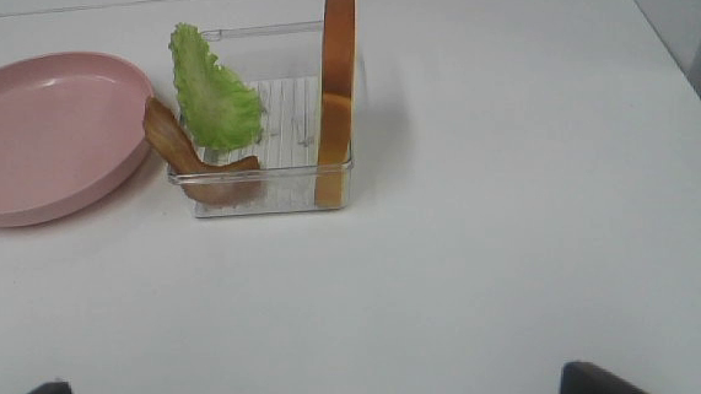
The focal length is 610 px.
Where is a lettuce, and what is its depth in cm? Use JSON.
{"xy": [219, 108], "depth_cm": 52.7}
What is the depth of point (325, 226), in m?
0.448
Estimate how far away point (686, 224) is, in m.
0.414
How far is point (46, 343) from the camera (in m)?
0.408
